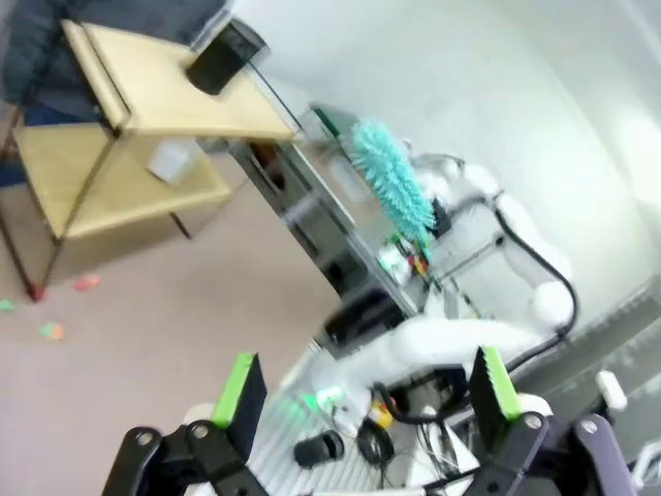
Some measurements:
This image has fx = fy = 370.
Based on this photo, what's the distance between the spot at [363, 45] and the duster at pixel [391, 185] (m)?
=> 3.12
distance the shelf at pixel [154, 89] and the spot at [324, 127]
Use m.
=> 1.88
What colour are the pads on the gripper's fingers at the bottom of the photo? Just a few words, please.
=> Bright green
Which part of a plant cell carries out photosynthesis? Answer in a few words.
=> The chloroplast
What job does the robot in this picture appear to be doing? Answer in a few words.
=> Dusting or cleaning
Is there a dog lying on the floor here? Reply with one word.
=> No
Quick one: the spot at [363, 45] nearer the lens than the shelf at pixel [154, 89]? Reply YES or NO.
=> NO
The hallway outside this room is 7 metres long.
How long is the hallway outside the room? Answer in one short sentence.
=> The hallway is 7 metres long.
